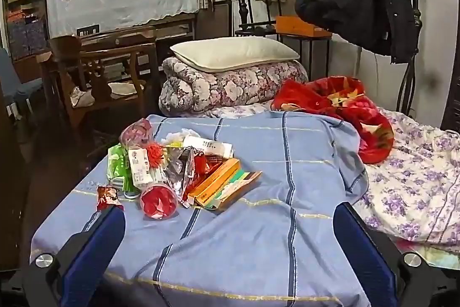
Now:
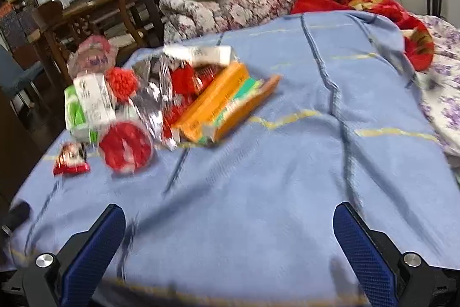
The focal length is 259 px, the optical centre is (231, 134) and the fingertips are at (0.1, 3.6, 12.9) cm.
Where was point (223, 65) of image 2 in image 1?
[225, 158]
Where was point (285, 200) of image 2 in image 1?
[255, 247]
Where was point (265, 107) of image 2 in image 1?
[249, 192]
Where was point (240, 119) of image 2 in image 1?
[233, 198]
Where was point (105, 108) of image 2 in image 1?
[146, 173]
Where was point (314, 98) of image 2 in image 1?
[279, 191]
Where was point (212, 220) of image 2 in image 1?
[213, 252]
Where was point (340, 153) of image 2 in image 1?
[289, 225]
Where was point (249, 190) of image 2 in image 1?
[235, 239]
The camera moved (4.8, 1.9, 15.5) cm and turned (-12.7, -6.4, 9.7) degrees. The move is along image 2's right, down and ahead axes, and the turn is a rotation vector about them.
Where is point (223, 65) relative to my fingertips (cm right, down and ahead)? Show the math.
In image 1: (225, 158)
Lens distortion: small
Corrected for the turn = (225, 158) rotated by (12.7, 6.4, -9.7) degrees = (253, 99)
Disparity in y = 99 - 65 = 34 px
Pixels from centre = 99 - 134 = -35 px
Depth = (focal length × move down - pixels from centre × move ahead) / disparity = (259 × 1.9 - (-35) × 15.5) / 34 = (492.1 - (-542.5)) / 34 = 1034.6 / 34 = 30.4 cm
Right of the camera = (x - centre x) × depth / focal length = (223 - 231) × 30.4 / 259 = -0.9 cm
Down from the camera = (y - centre y) × depth / focal length = (65 - 134) × 30.4 / 259 = -8.1 cm
Offset = (right, down, depth) - fingertips = (-0.9, -8.1, 30.4) - (0.1, 3.6, 12.9) = (-1.0, -11.7, 17.5) cm
Would the fingertips close on that exact spot? no
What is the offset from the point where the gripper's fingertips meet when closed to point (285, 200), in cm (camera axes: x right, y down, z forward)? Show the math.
In image 1: (255, 247)
Lens distortion: too large to triangulate
Estimated depth ≈ 17.6 cm
Right of the camera ≈ 3.9 cm
Down from the camera ≈ 4.7 cm
Offset = (right, down, depth) - fingertips = (3.9, 4.7, 17.6) - (0.1, 3.6, 12.9) = (3.8, 1.1, 4.7) cm
Would the fingertips close on that exact spot? no
